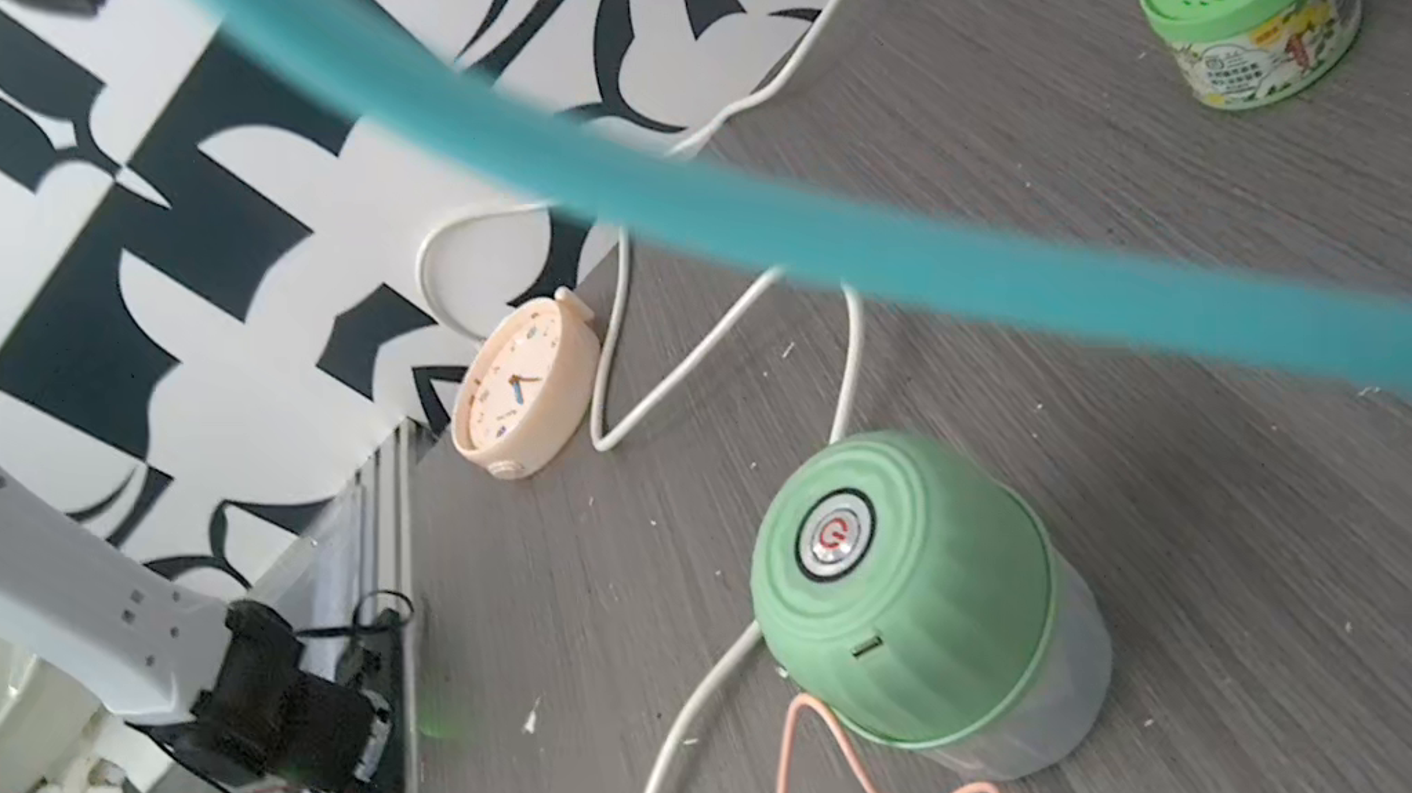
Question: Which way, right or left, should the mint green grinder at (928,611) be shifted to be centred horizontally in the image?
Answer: left

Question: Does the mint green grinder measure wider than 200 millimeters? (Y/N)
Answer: N

